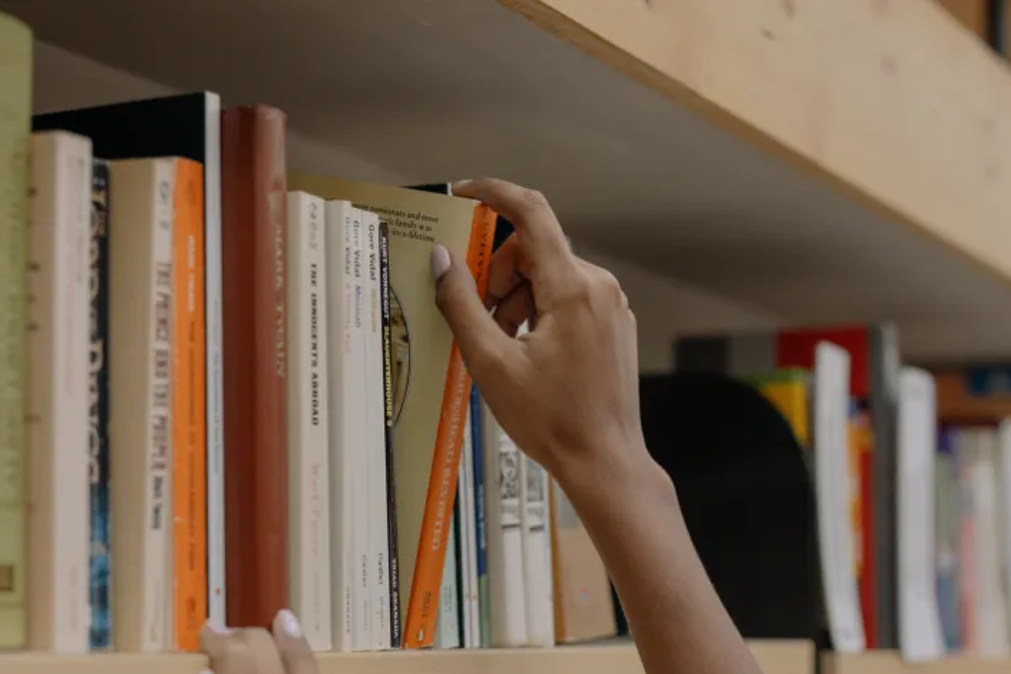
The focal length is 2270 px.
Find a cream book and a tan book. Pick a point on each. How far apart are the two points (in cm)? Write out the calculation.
Cream book: at (60, 395), depth ≈ 78.2 cm
Tan book: at (422, 376), depth ≈ 99.0 cm
Gap in the image plane ≈ 12.6 cm
Depth gap = 99.0 - 78.2 = 20.8 cm
Total distance = √(gap in the image plane² + depth gap²) = √(12.6² + 20.8²) = 24.3 cm
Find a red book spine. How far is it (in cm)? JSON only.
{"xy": [253, 360], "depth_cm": 86.7}
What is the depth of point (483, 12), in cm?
99.0
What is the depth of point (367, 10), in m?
0.99
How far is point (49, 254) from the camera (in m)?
0.78
